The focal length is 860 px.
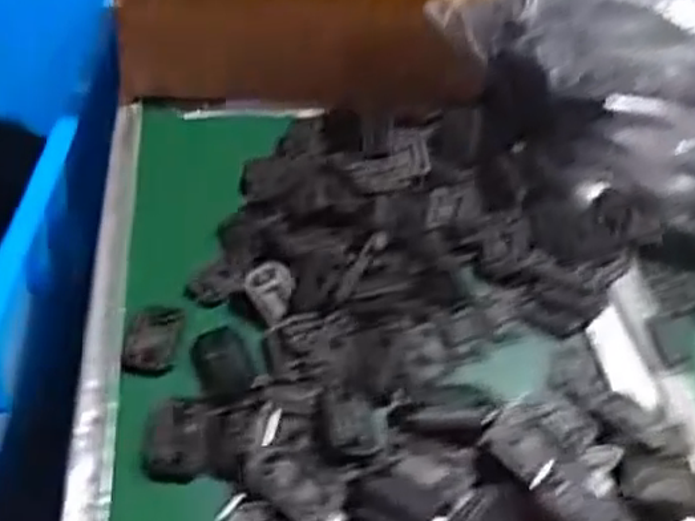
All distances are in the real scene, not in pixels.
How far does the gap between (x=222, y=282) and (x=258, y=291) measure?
1.03 inches

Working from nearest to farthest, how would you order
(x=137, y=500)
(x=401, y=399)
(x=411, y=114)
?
(x=137, y=500) → (x=401, y=399) → (x=411, y=114)

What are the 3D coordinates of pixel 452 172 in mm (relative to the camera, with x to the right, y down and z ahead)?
(62, -55, 540)

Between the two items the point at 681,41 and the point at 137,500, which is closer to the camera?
the point at 137,500

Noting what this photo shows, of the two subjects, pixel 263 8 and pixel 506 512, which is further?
pixel 263 8

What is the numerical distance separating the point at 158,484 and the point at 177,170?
0.981ft

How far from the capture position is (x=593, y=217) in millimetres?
504

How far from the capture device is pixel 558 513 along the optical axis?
38.9 cm

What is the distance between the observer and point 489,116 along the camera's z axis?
56.5cm

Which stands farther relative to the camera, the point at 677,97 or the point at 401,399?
the point at 677,97

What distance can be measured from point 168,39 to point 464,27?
19.3 cm

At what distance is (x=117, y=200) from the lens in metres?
0.504

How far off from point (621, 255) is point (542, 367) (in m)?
0.088

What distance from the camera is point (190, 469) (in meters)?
0.387

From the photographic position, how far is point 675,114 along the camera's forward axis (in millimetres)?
516

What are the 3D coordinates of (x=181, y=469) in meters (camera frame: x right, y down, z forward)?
(-0.076, 0.094, 0.387)

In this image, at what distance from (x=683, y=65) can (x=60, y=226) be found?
1.270 ft

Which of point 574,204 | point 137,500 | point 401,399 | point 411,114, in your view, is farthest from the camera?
point 411,114

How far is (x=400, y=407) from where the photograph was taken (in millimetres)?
417

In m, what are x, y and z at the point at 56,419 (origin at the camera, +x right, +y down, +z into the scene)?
(-0.180, 0.098, 0.516)

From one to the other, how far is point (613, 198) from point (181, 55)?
29.1cm

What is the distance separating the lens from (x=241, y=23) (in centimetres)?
53.6

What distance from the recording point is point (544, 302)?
488 mm
